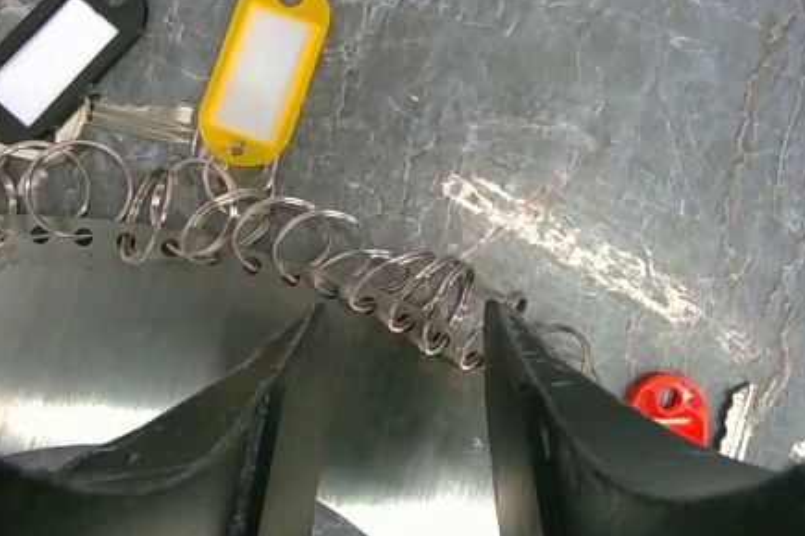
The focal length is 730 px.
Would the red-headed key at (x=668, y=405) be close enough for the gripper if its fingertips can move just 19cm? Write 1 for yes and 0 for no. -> 1
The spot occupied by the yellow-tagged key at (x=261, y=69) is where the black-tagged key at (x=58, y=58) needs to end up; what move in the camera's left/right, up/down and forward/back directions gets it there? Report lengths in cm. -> right by 4.5, down by 0.1, forward by 0.7
